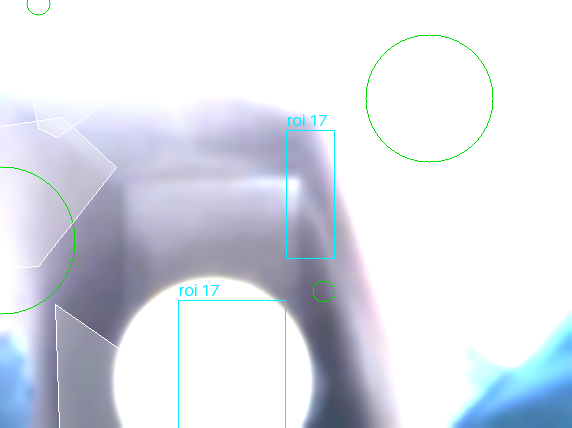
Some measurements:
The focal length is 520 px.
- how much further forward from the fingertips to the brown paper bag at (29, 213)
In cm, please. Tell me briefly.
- 14 cm from the fingertips.
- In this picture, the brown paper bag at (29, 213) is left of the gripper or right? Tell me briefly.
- Confirmed: left.
